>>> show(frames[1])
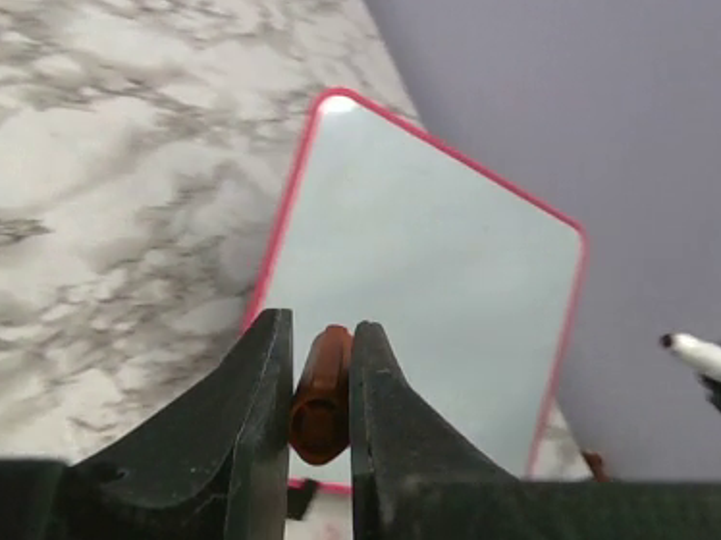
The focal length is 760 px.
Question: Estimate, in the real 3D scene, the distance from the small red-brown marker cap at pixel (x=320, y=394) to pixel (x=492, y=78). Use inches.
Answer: approximately 34.2 in

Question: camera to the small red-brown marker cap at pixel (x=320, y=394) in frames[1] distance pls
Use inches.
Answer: approximately 5.1 in

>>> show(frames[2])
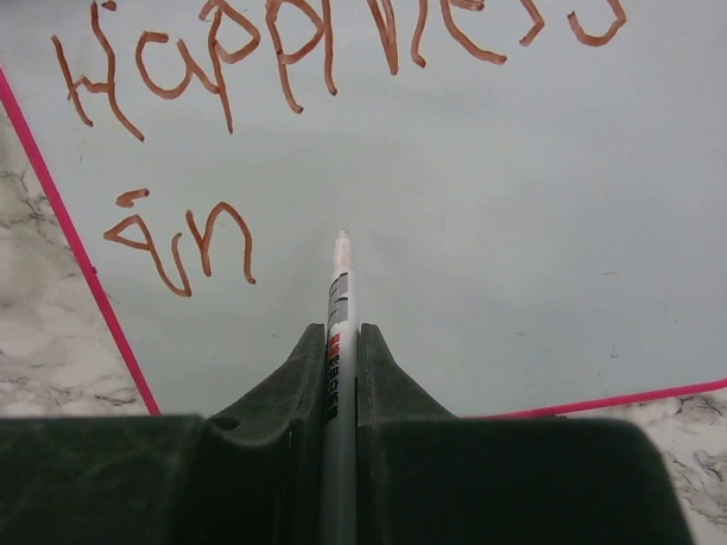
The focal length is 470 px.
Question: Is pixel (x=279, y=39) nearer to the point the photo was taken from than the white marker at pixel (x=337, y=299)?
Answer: no

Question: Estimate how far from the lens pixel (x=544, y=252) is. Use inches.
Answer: approximately 9.1 in

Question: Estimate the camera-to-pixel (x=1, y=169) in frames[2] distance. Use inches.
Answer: approximately 14.6 in

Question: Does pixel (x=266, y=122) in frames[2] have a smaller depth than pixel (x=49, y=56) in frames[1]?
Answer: yes

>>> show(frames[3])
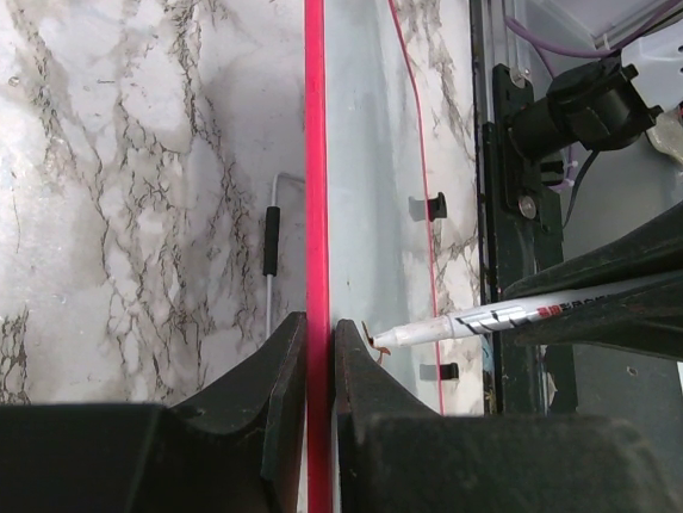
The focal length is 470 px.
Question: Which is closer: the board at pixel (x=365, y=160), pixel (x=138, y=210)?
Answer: the board at pixel (x=365, y=160)

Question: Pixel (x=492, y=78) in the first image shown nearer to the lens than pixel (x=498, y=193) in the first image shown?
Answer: no

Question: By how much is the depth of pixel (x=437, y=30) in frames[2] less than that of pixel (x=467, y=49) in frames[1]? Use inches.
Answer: 29.9 in

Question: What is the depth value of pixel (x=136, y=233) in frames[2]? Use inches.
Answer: approximately 9.0 in

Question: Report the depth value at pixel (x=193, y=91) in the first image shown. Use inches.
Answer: approximately 26.9 in

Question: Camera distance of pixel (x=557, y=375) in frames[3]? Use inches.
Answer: approximately 20.0 in

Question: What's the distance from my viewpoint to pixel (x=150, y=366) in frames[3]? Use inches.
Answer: approximately 11.2 in

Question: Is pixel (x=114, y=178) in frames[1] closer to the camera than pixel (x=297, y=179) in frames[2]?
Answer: no

